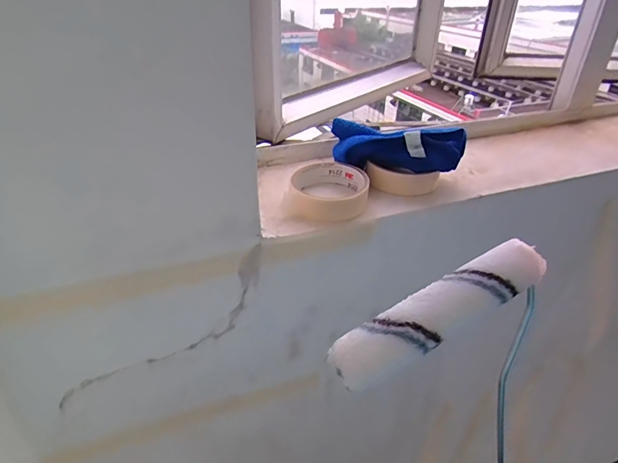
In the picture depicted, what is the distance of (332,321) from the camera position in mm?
481

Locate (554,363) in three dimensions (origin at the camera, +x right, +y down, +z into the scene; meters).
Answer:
(0.429, 0.230, 0.730)

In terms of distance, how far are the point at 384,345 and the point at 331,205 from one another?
19.4 cm

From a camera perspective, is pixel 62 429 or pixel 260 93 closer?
pixel 62 429

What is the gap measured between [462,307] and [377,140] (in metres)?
0.240

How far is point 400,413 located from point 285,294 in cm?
36.7

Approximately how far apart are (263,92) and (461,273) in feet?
1.153

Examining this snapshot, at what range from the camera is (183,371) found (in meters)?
0.441

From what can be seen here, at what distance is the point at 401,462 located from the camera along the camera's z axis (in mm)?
733

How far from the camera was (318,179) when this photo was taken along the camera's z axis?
48.5 centimetres

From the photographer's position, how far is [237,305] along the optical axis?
41.5 centimetres

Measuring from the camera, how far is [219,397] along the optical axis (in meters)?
0.487

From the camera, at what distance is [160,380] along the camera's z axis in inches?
17.06

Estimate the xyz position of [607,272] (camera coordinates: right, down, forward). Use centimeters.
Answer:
(49.8, 6.8, 69.5)

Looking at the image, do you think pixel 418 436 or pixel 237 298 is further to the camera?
pixel 418 436

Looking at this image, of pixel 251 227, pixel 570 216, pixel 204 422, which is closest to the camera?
pixel 251 227

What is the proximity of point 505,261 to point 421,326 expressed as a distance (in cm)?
7.5

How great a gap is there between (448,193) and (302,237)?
185mm

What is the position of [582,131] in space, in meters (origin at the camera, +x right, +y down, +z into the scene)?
(0.424, -0.155, 0.647)

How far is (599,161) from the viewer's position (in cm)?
56.7

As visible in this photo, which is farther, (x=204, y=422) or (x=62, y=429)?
(x=204, y=422)

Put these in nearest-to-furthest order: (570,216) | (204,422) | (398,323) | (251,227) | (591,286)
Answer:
1. (398,323)
2. (251,227)
3. (204,422)
4. (570,216)
5. (591,286)

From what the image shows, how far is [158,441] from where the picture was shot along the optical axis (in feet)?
1.605
